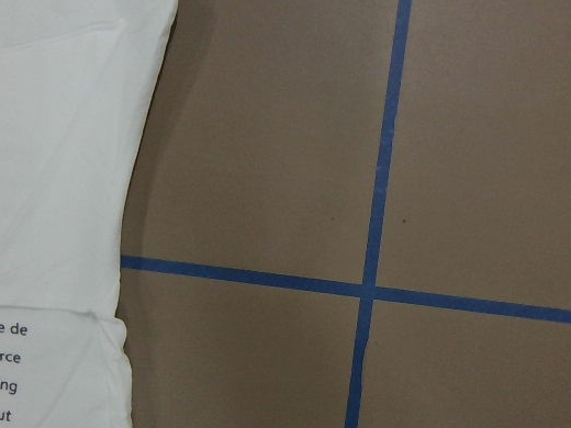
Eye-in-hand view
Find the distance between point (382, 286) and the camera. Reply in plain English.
Somewhere near 38.3 centimetres.

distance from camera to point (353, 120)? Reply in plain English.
About 38.9 centimetres from the camera.

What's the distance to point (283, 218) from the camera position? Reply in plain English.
I'd say 38.9 centimetres.

